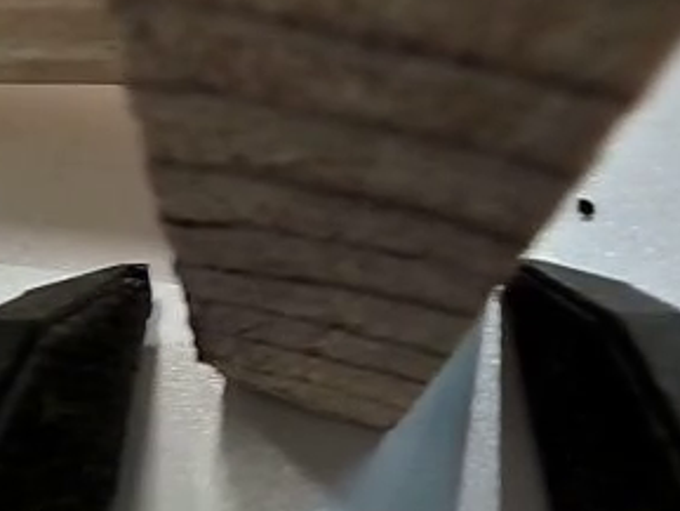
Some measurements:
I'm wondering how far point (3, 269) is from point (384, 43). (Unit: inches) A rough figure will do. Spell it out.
Three inches.
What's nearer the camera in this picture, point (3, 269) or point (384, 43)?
Point (384, 43).
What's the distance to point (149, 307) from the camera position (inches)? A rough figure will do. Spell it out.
Four inches.
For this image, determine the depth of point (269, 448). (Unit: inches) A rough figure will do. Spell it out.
Four inches.
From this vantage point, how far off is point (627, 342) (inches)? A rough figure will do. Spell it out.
Three inches.
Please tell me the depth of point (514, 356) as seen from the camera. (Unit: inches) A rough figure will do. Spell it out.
Four inches.
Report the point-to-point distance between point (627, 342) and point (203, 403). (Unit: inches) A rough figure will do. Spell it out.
Two inches.
